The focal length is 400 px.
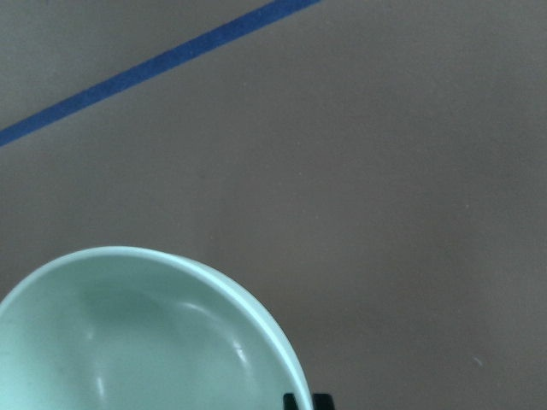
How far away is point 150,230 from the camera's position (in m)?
0.230

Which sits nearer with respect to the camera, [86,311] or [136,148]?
[86,311]

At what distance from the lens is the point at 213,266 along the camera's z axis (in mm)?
219

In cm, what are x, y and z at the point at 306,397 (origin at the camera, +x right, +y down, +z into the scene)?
(1.3, 8.2, 16.6)

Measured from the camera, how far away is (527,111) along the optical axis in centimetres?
16.9

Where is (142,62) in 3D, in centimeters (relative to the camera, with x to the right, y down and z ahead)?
(-7.5, -8.0, 22.3)

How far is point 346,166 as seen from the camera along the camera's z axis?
7.63 inches

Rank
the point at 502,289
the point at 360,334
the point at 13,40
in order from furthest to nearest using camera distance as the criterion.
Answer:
1. the point at 13,40
2. the point at 360,334
3. the point at 502,289

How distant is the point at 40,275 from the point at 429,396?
0.189 meters

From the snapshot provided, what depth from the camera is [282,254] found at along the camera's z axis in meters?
0.207

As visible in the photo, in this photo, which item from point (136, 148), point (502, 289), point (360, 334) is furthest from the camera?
point (136, 148)

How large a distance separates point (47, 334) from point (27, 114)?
0.475 feet

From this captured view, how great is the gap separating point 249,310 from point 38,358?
101mm

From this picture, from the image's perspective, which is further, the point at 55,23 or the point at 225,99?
the point at 55,23

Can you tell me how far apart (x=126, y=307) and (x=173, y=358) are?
0.033 metres

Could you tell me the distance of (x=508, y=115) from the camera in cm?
17.1

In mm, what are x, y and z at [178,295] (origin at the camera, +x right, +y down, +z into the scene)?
(-46, 43, 188)

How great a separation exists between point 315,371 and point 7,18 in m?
0.284

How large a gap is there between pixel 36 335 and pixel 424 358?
183 mm

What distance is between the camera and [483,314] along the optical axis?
0.592ft

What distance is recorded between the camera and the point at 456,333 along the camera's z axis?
18.4cm

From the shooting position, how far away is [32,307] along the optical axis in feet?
0.588
